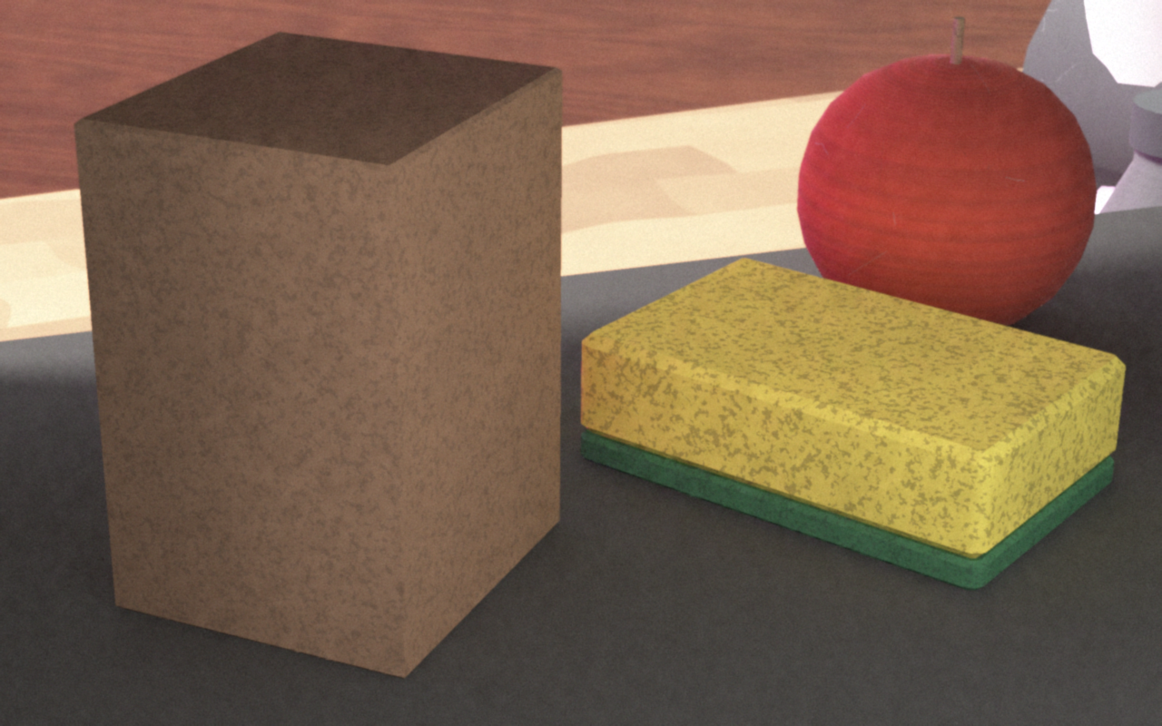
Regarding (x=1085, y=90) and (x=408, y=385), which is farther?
(x=1085, y=90)

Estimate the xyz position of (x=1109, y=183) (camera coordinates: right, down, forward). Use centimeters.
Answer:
(19.5, -6.6, 79.4)

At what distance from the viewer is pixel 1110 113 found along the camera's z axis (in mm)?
774

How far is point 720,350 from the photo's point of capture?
0.416m

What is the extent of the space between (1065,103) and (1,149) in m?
3.095

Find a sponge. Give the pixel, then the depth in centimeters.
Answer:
(854, 416), 39.0 centimeters

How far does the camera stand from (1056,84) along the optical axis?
78.9 cm

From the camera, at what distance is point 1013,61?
312.6 centimetres

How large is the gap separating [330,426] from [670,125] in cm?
90.3

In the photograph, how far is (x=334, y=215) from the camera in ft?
1.075

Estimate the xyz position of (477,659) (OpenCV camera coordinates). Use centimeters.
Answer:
(-1.8, 5.0, 36.2)

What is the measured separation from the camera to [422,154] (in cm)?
32.9

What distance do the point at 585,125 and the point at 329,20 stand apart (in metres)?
2.238

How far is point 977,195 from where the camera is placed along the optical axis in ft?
1.502

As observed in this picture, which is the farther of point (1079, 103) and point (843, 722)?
point (1079, 103)

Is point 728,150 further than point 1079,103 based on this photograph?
Yes

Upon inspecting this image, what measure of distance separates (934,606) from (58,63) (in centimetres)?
334.7

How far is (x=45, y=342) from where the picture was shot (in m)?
0.487
